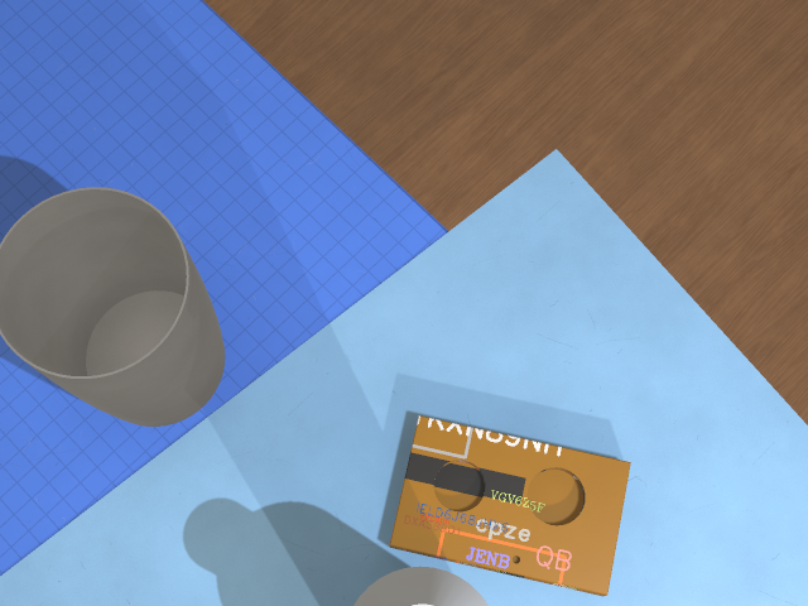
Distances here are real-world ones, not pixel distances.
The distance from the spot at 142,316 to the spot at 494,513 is 0.218 m.
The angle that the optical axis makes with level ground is 74 degrees.
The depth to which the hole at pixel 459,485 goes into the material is 0.006 m.
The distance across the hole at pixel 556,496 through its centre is 0.030 m.
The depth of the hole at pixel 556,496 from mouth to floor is 0.007 m.
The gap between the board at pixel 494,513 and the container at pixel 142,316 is 0.108 m.
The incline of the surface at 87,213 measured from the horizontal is 90 degrees.
